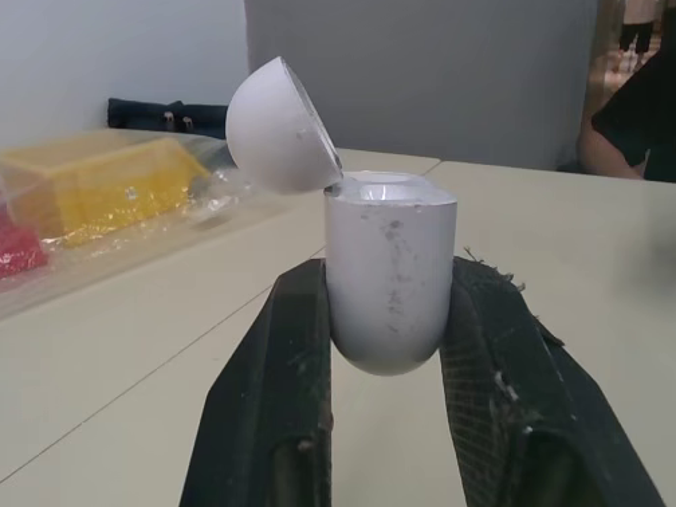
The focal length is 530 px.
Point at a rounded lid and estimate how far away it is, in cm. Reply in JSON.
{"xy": [280, 145], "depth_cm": 7.9}
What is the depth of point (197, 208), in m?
0.502
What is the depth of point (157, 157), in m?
0.513
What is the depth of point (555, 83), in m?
0.871
